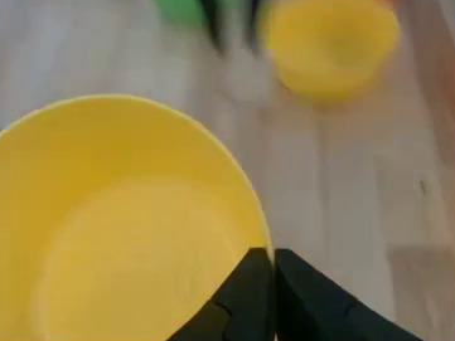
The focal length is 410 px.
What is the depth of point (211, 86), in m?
0.401
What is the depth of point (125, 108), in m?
0.123
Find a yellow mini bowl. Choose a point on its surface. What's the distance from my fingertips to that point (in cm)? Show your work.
Where the fingertips would meet: at (272, 270), depth ≈ 11.0 cm
Yellow mini bowl: at (330, 27), depth ≈ 40.2 cm
Ahead = object depth − fingertip depth = 40.2 − 11.0 = 29.2 cm
Right of the fingertips ≈ 8.5 cm
Down from the fingertips ≈ -19.0 cm
Total distance = √(ahead² + right² + down²) = √(29.2² + 8.5² + (-19.0)²) = 35.9 cm
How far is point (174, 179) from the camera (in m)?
0.144
